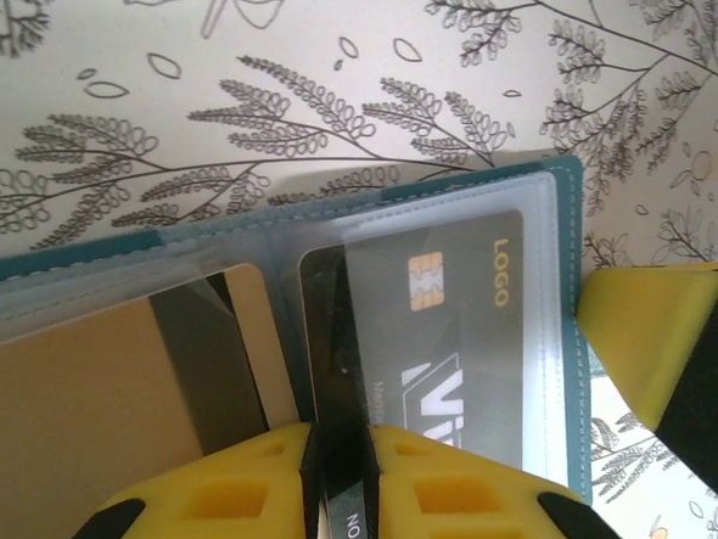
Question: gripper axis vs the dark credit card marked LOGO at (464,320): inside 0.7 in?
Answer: no

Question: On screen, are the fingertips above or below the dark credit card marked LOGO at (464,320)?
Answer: below

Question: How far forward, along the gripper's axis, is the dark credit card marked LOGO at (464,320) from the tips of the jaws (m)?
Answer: 0.019 m

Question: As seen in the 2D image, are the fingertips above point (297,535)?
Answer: yes

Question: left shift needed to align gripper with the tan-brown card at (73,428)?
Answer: yes

